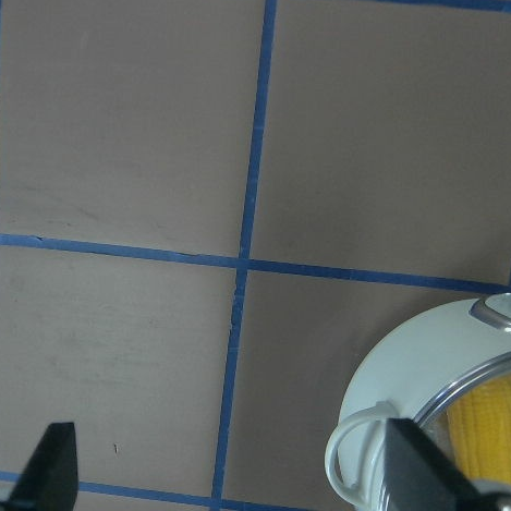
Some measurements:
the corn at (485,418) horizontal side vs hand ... right
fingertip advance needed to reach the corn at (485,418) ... 20 cm
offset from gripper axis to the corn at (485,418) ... 21 cm to the right / 9 cm down
